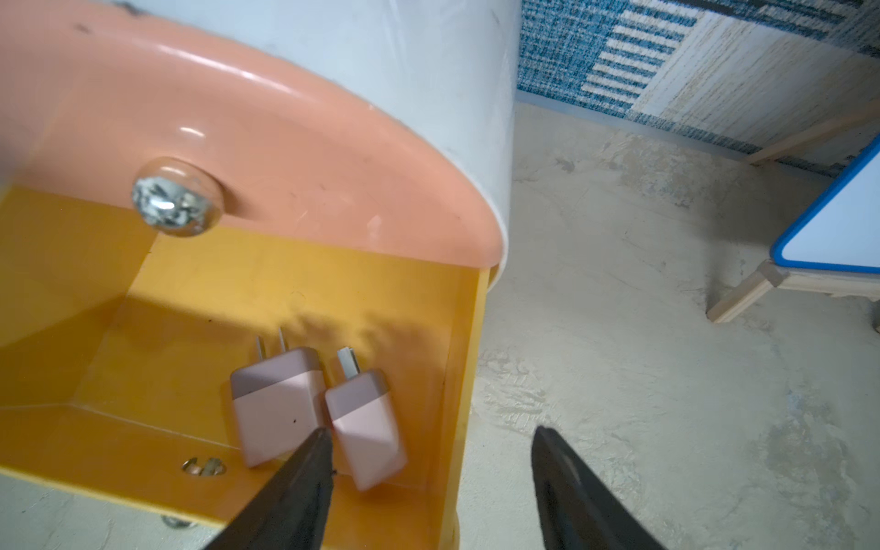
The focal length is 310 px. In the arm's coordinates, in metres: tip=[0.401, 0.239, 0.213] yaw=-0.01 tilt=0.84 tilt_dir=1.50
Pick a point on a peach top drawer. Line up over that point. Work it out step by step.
Peach top drawer: pixel (285, 157)
Going straight down, the gripper lands at: (421, 418)
Error right in the picture ~ -0.045 m
Error up in the picture ~ 0.070 m
Picture right, in the arm's axes = (cos(yaw), sin(yaw)) = (cos(-0.01), sin(-0.01)) = (1.000, -0.010)
Picture up, in the arm's axes = (-sin(yaw), cos(yaw)) = (0.010, 1.000)
Move = error right * picture right + error up * picture up = -0.045 * (1.000, -0.010) + 0.070 * (0.010, 1.000) = (-0.044, 0.070) m
New position = tip + move = (0.401, 0.239) + (-0.044, 0.070) = (0.357, 0.309) m
Distance to move = sqrt((-0.044)**2 + 0.070**2) = 0.083 m
Already lined up (within 0.02 m)? 0.083 >= 0.02, so no
